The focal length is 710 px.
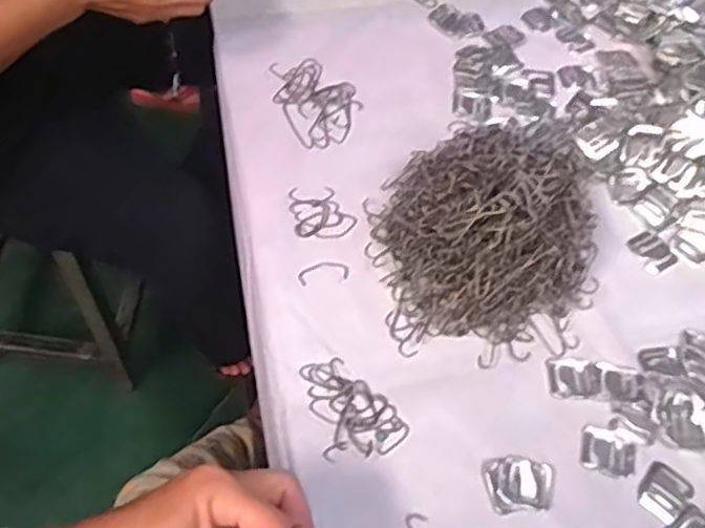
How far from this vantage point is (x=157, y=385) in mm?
1308

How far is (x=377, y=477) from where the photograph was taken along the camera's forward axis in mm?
504

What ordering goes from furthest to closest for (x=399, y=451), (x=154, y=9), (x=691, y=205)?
(x=691, y=205) > (x=154, y=9) > (x=399, y=451)

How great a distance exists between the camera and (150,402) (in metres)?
1.30

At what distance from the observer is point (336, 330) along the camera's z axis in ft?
1.80

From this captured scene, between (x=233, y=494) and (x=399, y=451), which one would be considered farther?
(x=399, y=451)

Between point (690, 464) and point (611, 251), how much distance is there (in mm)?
174

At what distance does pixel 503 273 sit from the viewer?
53.9 cm

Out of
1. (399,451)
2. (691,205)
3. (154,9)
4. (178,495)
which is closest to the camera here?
(178,495)

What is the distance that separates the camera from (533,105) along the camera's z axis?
679mm

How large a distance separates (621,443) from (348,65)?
397 millimetres

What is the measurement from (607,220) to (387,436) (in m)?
0.28

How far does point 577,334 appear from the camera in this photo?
0.58 meters

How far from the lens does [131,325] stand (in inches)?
47.97

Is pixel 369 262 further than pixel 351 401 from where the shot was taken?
Yes

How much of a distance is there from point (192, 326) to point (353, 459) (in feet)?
2.66

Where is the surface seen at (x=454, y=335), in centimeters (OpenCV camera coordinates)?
(7.7, 5.4, 56.1)

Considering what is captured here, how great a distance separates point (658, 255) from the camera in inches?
24.57

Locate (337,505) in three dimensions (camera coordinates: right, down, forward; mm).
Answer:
(-11, 161, 490)

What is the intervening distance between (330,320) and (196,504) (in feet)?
0.71

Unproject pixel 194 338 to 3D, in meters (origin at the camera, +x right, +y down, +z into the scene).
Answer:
(-0.286, 0.134, 1.274)

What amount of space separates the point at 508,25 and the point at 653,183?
217 mm

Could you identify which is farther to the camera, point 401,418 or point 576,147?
point 576,147
